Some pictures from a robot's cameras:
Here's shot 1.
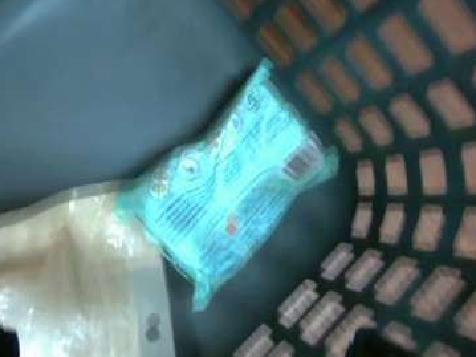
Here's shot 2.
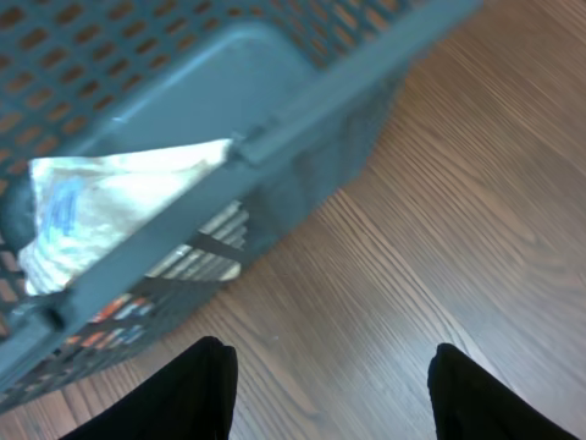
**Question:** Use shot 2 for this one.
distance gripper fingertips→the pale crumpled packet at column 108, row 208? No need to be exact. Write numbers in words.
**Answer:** Thirty-five centimetres

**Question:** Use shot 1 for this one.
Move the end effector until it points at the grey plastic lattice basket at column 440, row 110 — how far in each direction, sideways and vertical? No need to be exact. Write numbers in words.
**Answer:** Right eleven centimetres; up two centimetres

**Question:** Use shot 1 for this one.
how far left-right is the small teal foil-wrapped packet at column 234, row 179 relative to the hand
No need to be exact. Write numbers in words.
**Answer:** Right three centimetres

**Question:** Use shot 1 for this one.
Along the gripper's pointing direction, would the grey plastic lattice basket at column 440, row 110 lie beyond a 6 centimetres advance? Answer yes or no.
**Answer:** Yes

